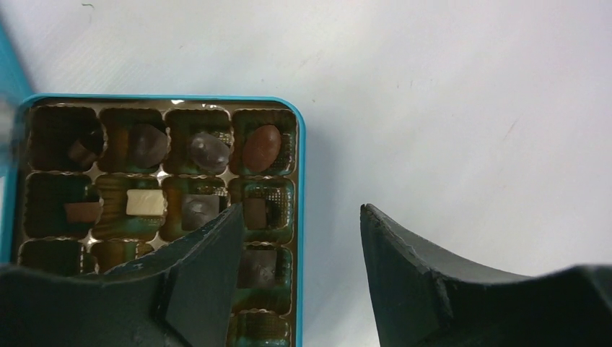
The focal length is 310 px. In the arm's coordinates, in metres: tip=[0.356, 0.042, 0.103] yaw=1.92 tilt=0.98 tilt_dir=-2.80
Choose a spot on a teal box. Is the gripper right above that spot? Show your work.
Teal box: at (45, 119)
Spot straight below the gripper: (300, 208)
Error right in the image ≈ -0.166 m
Error up in the image ≈ 0.057 m
Image right, in the arm's axes = (cos(yaw), sin(yaw)) = (cos(1.92), sin(1.92)) = (-0.342, 0.940)
Image up, in the arm's axes = (-sin(yaw), cos(yaw)) = (-0.940, -0.342)
Move = error right · image right + error up · image up = -0.166 · (-0.342, 0.940) + 0.057 · (-0.940, -0.342) = (0.003, -0.176) m
Target = tip + move = (0.356, 0.042) + (0.003, -0.176) = (0.359, -0.134) m
Length of the move = √(0.003² + (-0.176)²) = 0.176 m
Lined up (within 0.02 m)? 0.176 ≥ 0.02, so no
